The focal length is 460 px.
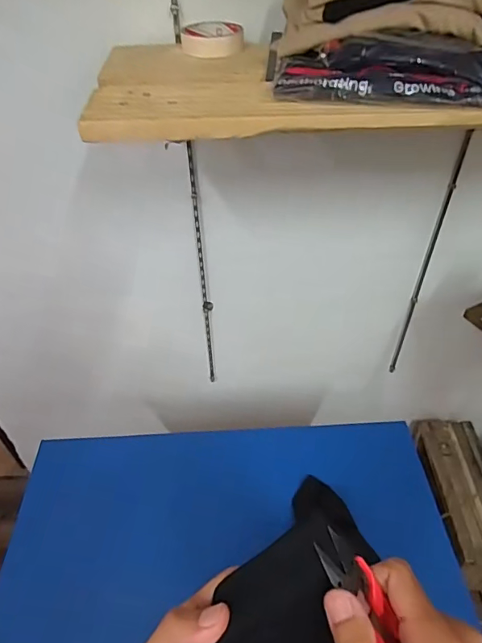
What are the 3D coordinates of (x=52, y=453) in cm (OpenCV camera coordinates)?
(-33.1, 23.2, 80.2)

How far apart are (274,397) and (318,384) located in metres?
0.150

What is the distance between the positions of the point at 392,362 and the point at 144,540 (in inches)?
31.18

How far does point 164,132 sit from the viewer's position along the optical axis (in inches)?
18.79

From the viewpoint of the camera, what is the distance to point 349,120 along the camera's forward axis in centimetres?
48.4

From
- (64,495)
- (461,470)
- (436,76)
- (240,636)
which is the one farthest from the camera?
(461,470)

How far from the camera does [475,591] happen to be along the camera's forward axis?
1.309 meters

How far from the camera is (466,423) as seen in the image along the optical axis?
1397 millimetres

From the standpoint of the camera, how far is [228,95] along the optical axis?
52.8 centimetres

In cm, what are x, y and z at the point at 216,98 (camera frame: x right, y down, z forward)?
(-2.8, -25.6, 52.2)

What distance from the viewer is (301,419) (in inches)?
57.49

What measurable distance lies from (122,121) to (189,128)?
68mm

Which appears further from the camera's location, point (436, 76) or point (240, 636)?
point (436, 76)

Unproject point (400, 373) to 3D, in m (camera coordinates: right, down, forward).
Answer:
(0.485, 0.157, 1.380)

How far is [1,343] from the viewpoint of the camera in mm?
1197

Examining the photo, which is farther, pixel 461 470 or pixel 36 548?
pixel 461 470

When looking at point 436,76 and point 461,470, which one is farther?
point 461,470

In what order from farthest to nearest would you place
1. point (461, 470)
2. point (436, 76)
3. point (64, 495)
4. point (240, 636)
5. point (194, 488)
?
point (461, 470) > point (194, 488) > point (64, 495) > point (436, 76) > point (240, 636)

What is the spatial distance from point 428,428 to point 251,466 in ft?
2.376

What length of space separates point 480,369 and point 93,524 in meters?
1.176

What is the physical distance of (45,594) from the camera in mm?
706

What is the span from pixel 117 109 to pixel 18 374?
96.4 centimetres

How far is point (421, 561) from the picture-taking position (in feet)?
2.418
